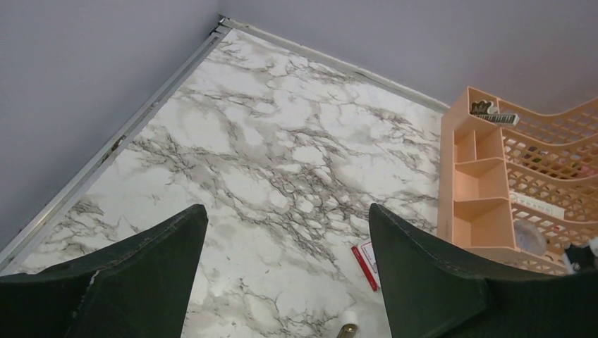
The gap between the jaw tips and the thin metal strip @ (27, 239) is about 0.41 meters.
